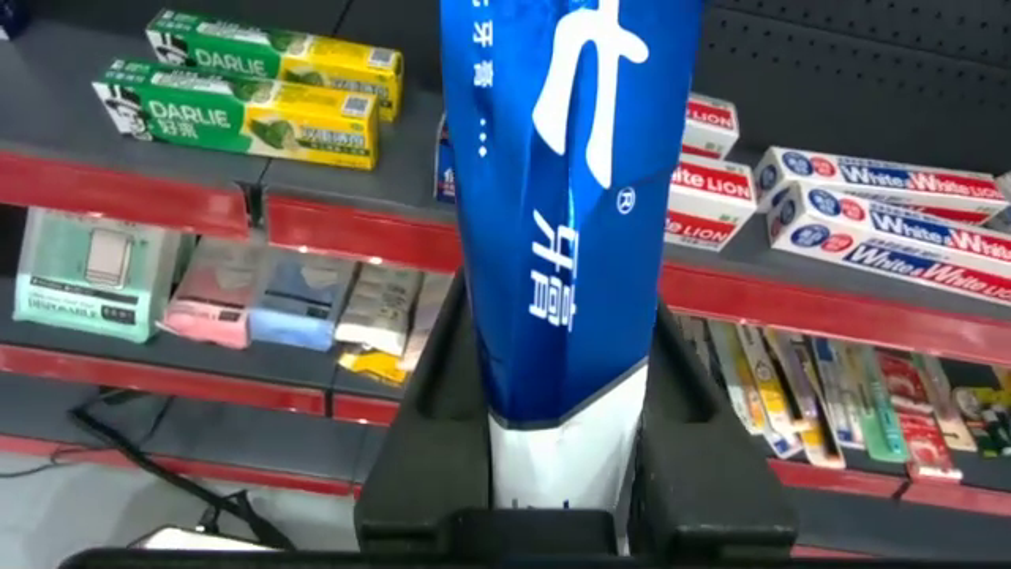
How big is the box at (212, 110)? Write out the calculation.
Real size: about 19.0 cm
Edge pixels: (98, 95), (377, 132)
Size in pixels = sqrt((377 - 98)^2 + (132 - 95)^2) = 281 px
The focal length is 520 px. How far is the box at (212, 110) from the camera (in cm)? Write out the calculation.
Distance from the camera = focal length * real size / size in pixels = 520 * 19.0 / 281 = 35.2 cm
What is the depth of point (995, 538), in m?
1.048
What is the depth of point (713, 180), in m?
0.367
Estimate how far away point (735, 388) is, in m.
0.782
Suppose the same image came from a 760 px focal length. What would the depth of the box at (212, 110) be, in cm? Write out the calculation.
Distance from the camera = focal length * real size / size in pixels = 760 * 19.0 / 281 = 51.4 cm
